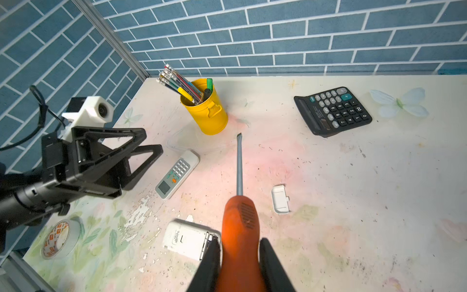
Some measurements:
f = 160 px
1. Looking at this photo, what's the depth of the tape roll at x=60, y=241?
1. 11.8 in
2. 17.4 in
2. 17.4 in
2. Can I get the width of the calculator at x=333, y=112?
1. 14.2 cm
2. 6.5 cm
1. 14.2 cm
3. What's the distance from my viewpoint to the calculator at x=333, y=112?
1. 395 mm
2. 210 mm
1. 395 mm
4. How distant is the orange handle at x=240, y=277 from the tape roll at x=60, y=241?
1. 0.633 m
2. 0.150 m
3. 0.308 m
1. 0.633 m
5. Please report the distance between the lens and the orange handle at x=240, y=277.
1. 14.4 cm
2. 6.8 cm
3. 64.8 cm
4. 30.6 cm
2. 6.8 cm
